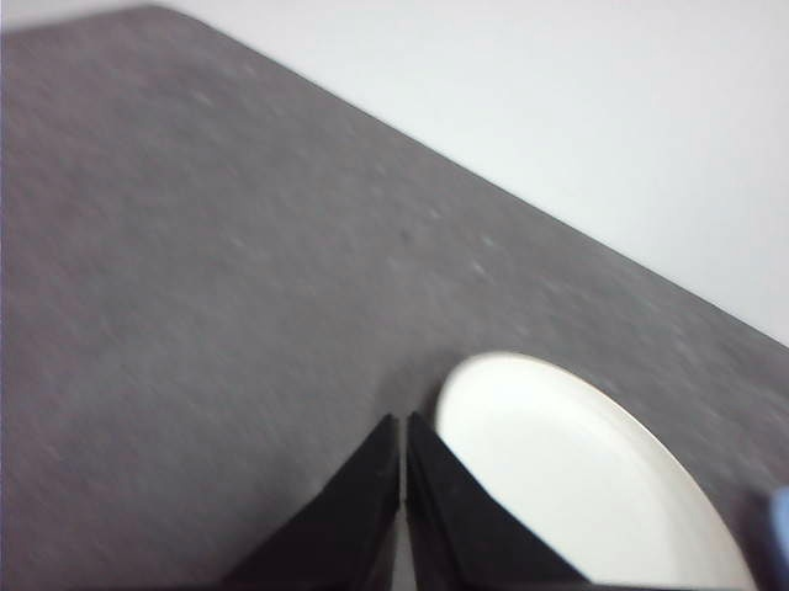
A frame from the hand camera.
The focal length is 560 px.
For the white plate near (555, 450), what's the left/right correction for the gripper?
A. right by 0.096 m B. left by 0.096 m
A
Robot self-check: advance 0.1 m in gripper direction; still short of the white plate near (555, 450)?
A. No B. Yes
B
